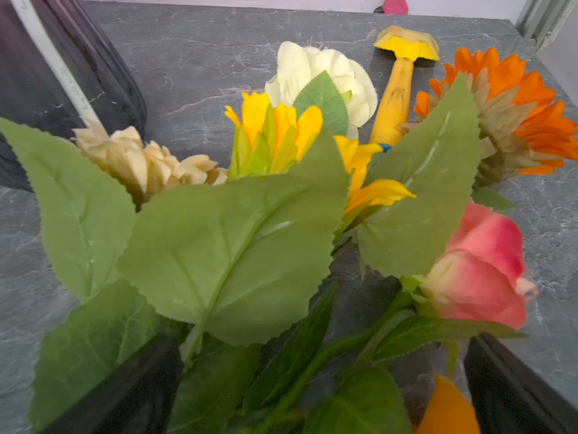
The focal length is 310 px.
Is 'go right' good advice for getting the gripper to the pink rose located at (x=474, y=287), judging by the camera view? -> Yes
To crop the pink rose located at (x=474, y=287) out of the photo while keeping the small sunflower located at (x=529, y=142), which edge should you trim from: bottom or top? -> Bottom
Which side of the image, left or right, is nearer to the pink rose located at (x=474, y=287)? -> Right
